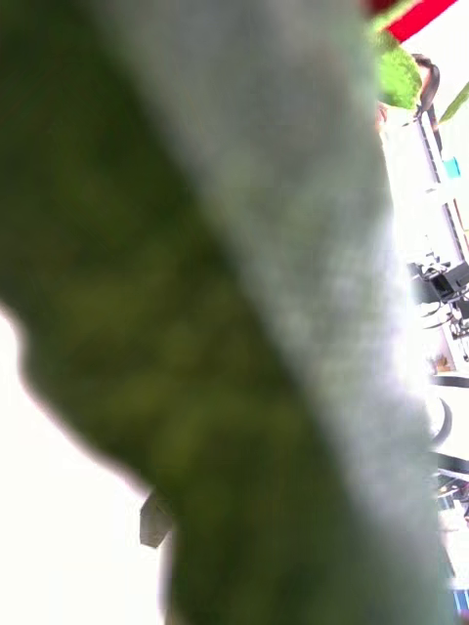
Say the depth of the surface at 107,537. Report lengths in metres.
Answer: ~0.385 m
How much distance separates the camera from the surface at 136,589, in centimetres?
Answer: ~39.5 cm
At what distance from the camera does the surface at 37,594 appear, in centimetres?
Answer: ~31.1 cm
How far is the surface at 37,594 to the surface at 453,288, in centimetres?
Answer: ~91.4 cm
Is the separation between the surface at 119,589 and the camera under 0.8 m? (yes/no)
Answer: Yes
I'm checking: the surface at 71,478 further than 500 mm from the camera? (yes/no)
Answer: No
